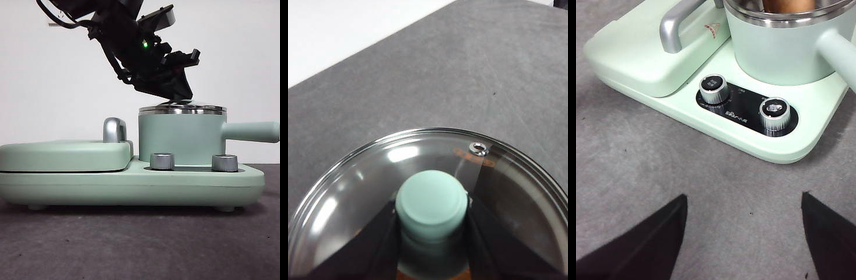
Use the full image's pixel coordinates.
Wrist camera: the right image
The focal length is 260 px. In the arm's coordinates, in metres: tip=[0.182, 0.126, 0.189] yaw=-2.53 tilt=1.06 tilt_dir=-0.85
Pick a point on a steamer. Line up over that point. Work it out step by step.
Steamer: at (784, 53)
Going straight down, the gripper lands at: (775, 279)
Offset right in the image ≈ 0.033 m
Offset up in the image ≈ 0.197 m
Image right, in the arm's axes = (cos(yaw), sin(yaw)) = (cos(-2.53), sin(-2.53)) = (-0.819, -0.574)
Image up, in the arm's axes = (-sin(yaw), cos(yaw)) = (0.574, -0.819)
Move = offset right · image right + offset up · image up = 0.033 · (-0.819, -0.574) + 0.197 · (0.574, -0.819) = (0.086, -0.180) m
New position = tip + move = (0.182, 0.126) + (0.086, -0.180) = (0.268, -0.054) m
Distance to move = √(0.086² + (-0.180)²) = 0.199 m
Lined up before moving (within 0.02 m)? 0.199 ≥ 0.02, so no
